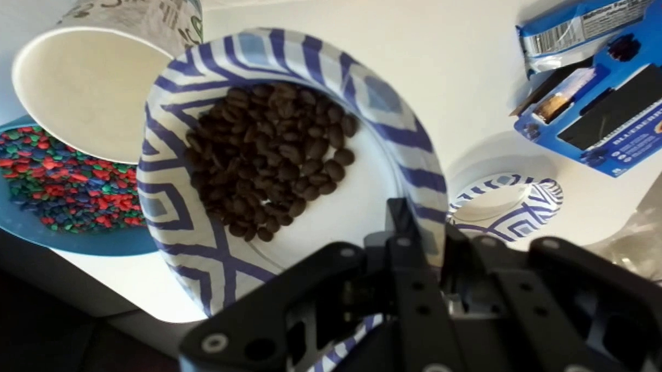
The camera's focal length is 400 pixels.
(1) Estimate the camera's range to point (388, 354). Measure in centimeters. Roughly is fine. Tell me briefly.
Solution: 8 cm.
(2) Of the two, point (289, 135) and point (631, 209), which is closest to the camera? Tell me briefly.
Solution: point (289, 135)
(3) Please determine how far apart point (473, 300) and point (289, 135) are. Measure in centimeters. Roughly is fine. Tell me briefly.
Solution: Approximately 10 cm.
(4) please estimate depth for point (365, 192)
Measure in centimeters. Roughly is fine. Answer in a sentence.
Solution: The depth is 18 cm.
(5) How far would I have to move to get from point (388, 354) to point (249, 338) in a straight line? Measure in centimeters. Roughly is fine. Tell me briefly.
Solution: Estimated: 3 cm.
(6) From this vantage point, how far off is point (273, 183)? Measure in centimeters. Roughly is fine. Tell me briefly.
Solution: 18 cm from the camera.
(7) Is point (249, 338) more distant from the camera than 14 cm? Yes or no?
Solution: No.
